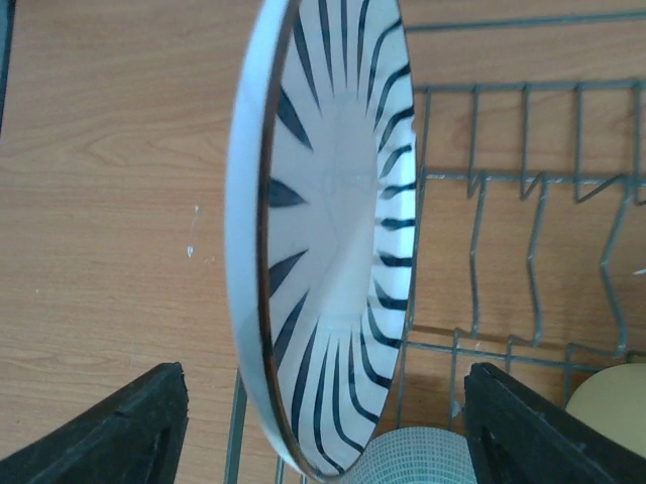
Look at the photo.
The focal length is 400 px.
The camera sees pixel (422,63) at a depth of 0.271 m.
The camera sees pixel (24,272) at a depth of 0.355 m.
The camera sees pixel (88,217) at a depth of 0.341 m.
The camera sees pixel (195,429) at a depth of 0.294 m.
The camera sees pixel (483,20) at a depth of 0.262 m.
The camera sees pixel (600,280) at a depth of 0.230 m.
